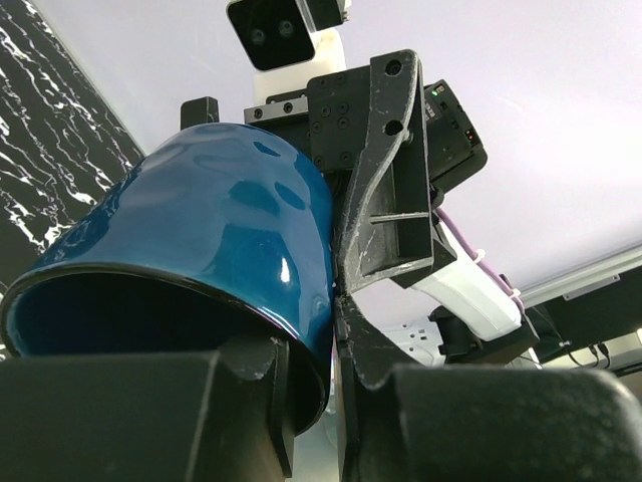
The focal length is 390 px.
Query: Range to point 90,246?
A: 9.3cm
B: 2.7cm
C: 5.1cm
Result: A: 9.3cm
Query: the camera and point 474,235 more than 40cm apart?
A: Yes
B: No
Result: A: Yes
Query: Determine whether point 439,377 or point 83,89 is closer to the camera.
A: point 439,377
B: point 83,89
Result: A: point 439,377
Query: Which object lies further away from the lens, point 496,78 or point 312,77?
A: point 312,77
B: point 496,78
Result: B: point 496,78
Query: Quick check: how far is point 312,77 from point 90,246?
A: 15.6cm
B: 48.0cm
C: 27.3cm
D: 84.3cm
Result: A: 15.6cm
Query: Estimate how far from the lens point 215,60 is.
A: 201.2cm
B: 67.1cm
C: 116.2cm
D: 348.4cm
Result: B: 67.1cm
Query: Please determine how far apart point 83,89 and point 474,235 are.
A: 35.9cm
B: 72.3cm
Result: B: 72.3cm
